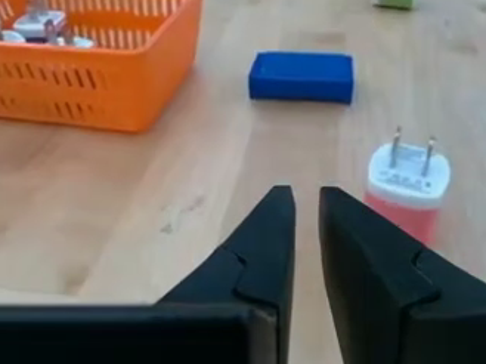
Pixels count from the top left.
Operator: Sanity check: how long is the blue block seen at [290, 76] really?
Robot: 0.060m
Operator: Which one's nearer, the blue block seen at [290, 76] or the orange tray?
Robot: the orange tray
